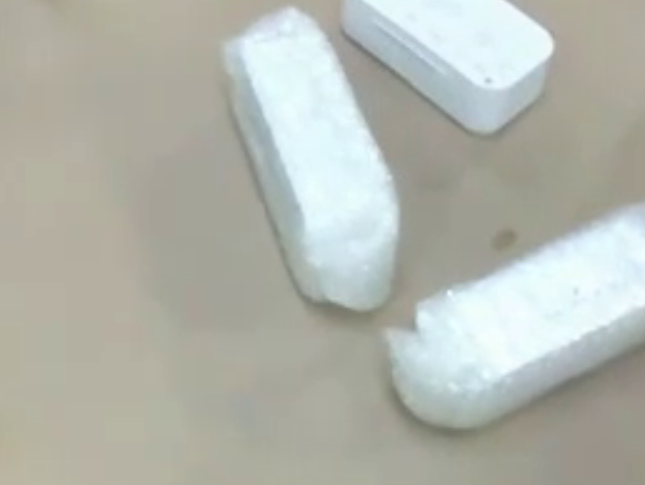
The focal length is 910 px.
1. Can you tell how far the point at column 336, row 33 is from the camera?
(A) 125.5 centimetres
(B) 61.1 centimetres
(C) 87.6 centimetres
B
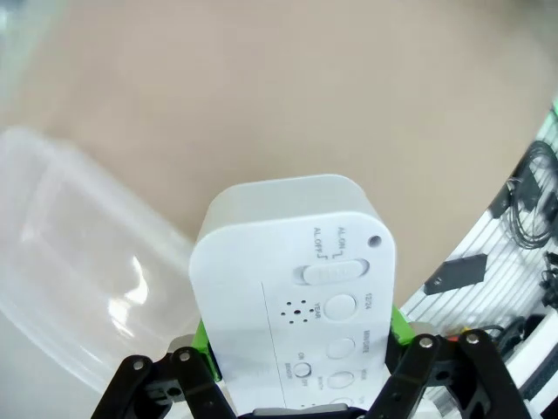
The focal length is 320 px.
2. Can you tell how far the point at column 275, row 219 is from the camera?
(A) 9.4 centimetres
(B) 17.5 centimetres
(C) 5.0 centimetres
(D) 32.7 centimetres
A
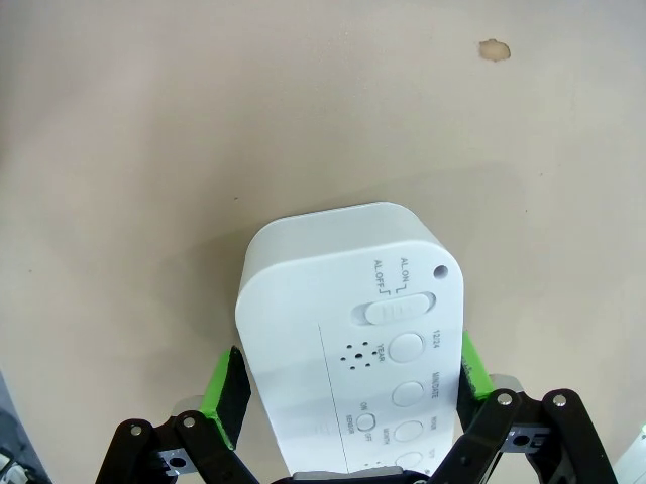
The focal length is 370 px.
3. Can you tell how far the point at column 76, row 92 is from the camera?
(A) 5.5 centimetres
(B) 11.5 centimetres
B
